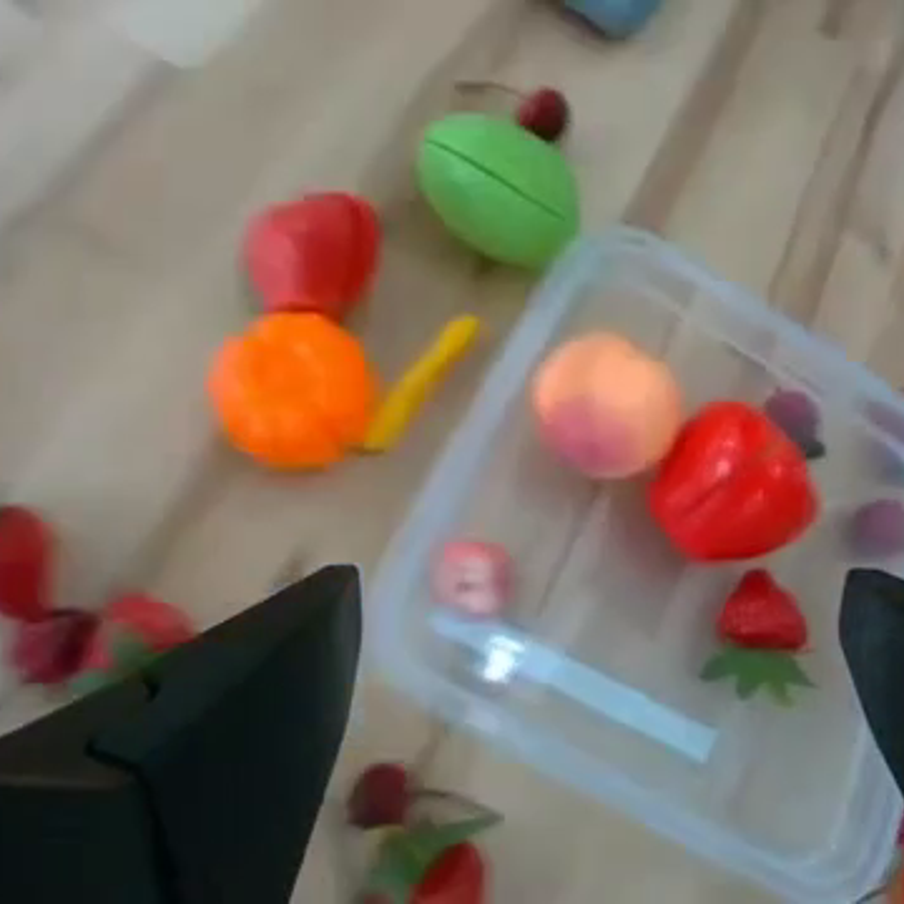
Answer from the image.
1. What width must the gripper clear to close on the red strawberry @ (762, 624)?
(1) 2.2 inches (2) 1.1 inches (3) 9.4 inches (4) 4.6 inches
(2)
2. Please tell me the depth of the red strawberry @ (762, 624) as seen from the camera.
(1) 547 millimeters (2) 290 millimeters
(2)
